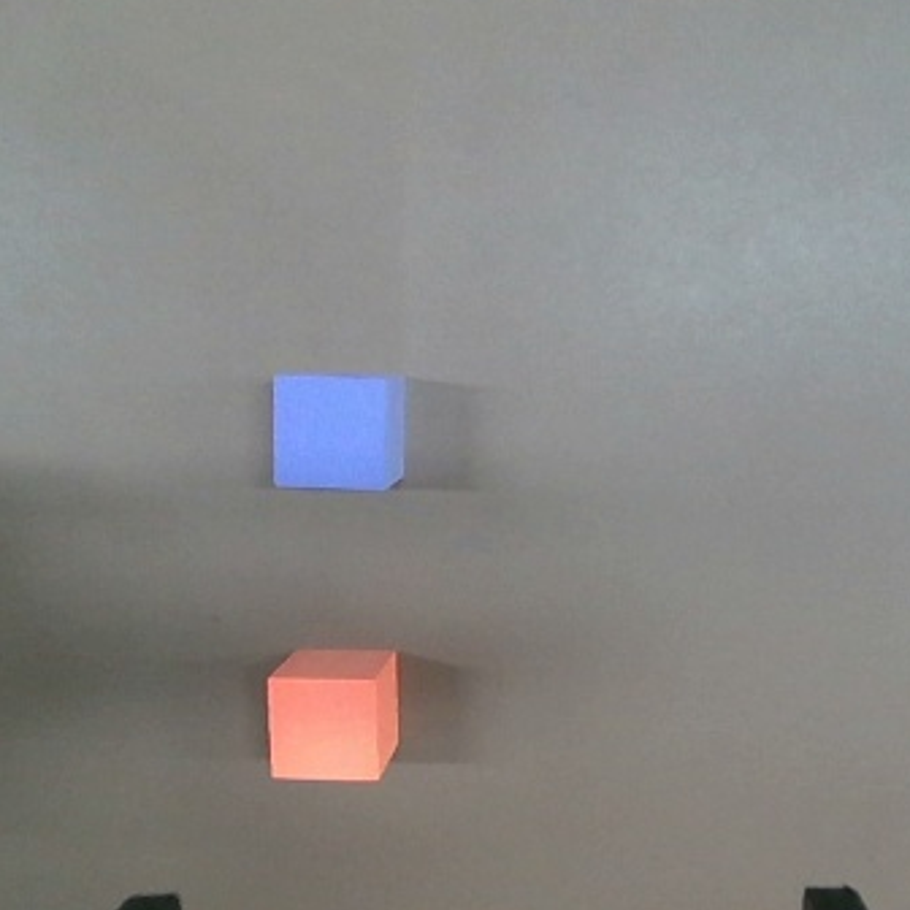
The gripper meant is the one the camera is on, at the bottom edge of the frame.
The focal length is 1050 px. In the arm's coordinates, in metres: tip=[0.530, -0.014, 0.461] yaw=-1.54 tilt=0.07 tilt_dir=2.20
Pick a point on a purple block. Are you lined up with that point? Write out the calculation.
Purple block: at (337, 434)
Going straight down, the gripper lands at: (586, 504)
Error right in the image ≈ -0.132 m
Error up in the image ≈ 0.046 m
Image right, in the arm's axes = (cos(yaw), sin(yaw)) = (cos(-1.54), sin(-1.54)) = (0.031, -1.000)
Image up, in the arm's axes = (-sin(yaw), cos(yaw)) = (1.000, 0.031)
Move = error right × image right + error up × image up = -0.132 × (0.031, -1.000) + 0.046 × (1.000, 0.031) = (0.042, 0.133) m
Target = tip + move = (0.530, -0.014) + (0.042, 0.133) = (0.572, 0.119) m
Distance to move = √(0.042² + 0.133²) = 0.139 m
Lined up (within 0.02 m)? 0.139 ≥ 0.02, so no
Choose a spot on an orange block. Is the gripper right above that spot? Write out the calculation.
Orange block: at (334, 716)
Going straight down, the gripper lands at: (586, 504)
Error right in the image ≈ -0.139 m
Error up in the image ≈ -0.111 m
Image right, in the arm's axes = (cos(yaw), sin(yaw)) = (cos(-1.54), sin(-1.54)) = (0.031, -1.000)
Image up, in the arm's axes = (-sin(yaw), cos(yaw)) = (1.000, 0.031)
Move = error right × image right + error up × image up = -0.139 × (0.031, -1.000) + (-0.111) × (1.000, 0.031) = (-0.115, 0.136) m
Target = tip + move = (0.530, -0.014) + (-0.115, 0.136) = (0.415, 0.122) m
Distance to move = √((-0.115)² + 0.136²) = 0.178 m
Lined up (within 0.02 m)? 0.178 ≥ 0.02, so no
